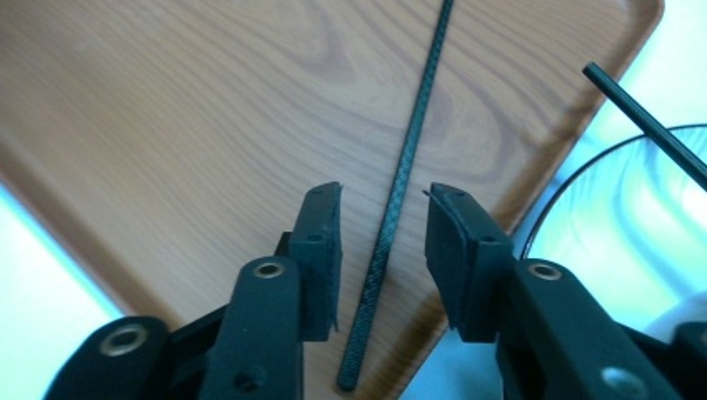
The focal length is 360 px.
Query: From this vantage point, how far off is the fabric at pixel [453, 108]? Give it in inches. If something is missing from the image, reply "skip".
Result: skip
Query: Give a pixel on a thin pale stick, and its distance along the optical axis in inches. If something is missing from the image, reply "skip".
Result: skip
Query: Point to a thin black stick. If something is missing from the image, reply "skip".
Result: [402, 179]
